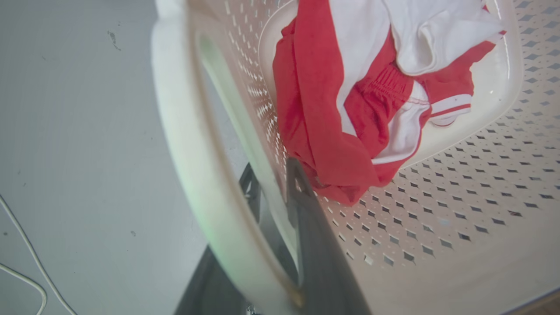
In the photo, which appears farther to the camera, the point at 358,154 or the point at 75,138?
the point at 75,138

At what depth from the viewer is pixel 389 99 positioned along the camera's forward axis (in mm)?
187

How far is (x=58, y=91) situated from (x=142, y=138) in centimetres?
20.2

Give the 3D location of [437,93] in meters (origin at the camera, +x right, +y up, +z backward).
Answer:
(0.154, 0.056, -0.206)

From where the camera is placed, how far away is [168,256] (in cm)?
48.7

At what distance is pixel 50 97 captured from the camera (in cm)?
43.0

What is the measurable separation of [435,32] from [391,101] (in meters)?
0.062

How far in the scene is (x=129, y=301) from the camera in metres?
0.499

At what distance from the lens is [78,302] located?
492mm

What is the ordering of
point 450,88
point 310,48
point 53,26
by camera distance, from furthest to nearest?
point 53,26 → point 450,88 → point 310,48

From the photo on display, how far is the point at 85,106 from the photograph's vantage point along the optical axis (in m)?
0.438

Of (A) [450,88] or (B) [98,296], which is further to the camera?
(B) [98,296]

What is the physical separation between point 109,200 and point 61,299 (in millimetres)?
302

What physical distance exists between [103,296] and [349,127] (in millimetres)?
683

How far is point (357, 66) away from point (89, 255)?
2.188 feet

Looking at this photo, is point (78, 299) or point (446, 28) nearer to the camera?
point (446, 28)

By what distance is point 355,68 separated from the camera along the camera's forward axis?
164 millimetres

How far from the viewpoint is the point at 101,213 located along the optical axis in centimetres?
47.0

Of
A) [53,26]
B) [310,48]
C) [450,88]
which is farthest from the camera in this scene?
[53,26]

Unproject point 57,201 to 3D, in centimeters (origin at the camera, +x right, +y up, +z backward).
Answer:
(-50.7, -11.5, -46.4)

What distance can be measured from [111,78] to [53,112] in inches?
5.97

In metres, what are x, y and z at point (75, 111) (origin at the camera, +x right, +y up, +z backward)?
(-0.434, 0.084, -0.438)

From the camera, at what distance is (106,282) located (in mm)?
487
